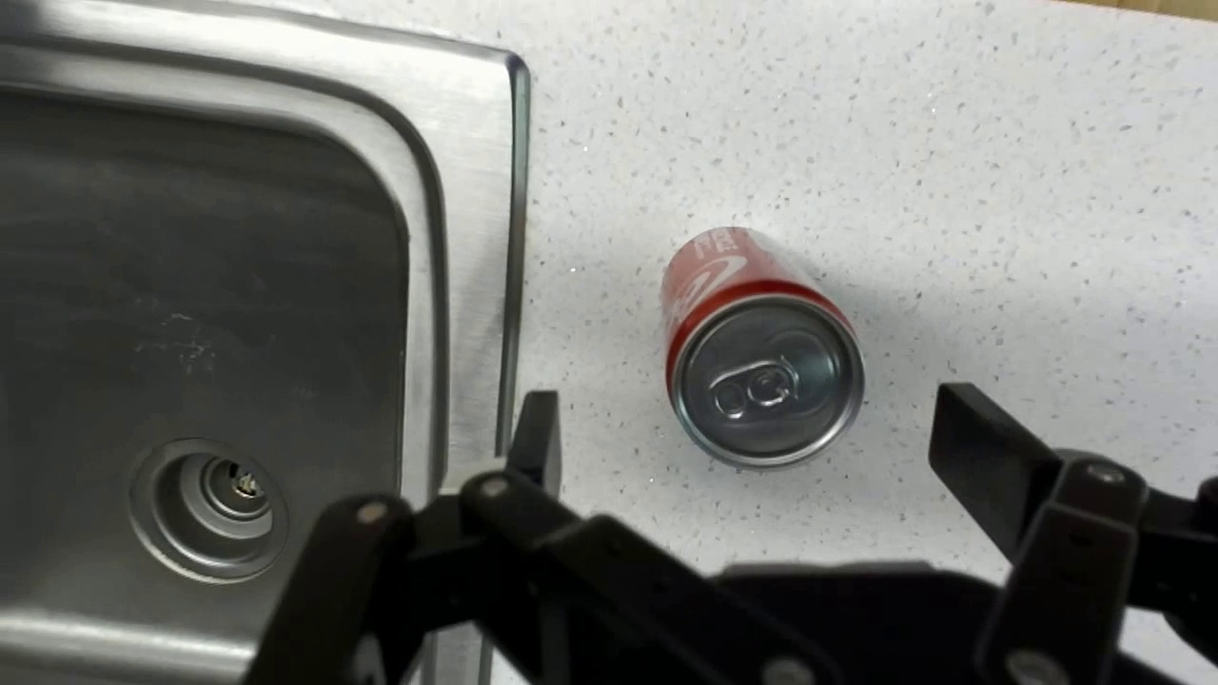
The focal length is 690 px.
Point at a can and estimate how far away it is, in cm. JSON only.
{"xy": [763, 364], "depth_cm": 19.5}
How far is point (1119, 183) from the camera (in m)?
0.272
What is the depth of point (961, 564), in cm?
33.2
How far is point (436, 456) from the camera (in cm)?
32.3
